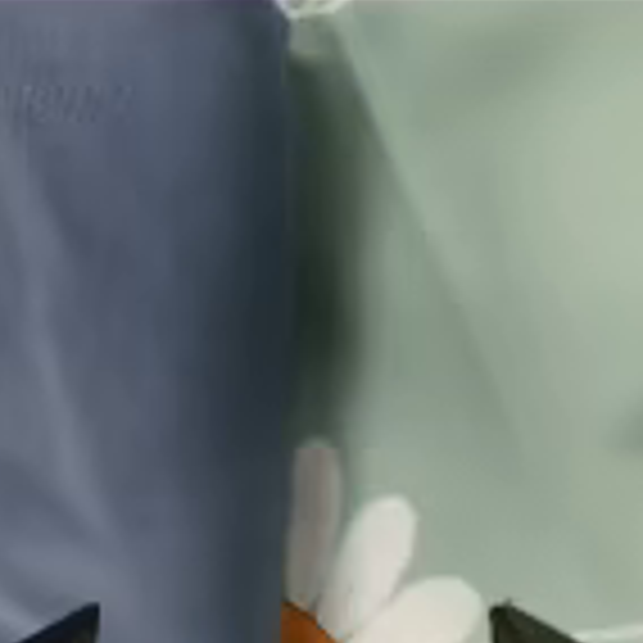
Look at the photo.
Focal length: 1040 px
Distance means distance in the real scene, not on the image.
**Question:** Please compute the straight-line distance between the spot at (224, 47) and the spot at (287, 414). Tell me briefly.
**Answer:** About 7.5 cm.

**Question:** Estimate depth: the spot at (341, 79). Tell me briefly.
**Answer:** 19.0 cm, roughly.

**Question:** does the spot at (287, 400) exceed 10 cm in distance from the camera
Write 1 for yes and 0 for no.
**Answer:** 1

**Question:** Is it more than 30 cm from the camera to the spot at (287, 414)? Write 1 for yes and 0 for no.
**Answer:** 0

